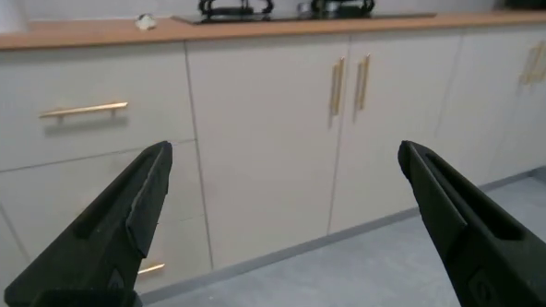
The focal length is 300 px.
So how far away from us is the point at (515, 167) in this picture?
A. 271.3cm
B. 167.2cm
B
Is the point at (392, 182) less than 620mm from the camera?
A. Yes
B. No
B
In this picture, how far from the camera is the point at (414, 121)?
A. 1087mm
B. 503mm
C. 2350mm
A
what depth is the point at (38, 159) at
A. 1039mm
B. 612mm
B
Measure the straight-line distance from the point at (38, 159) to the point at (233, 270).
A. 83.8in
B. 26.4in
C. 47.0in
B
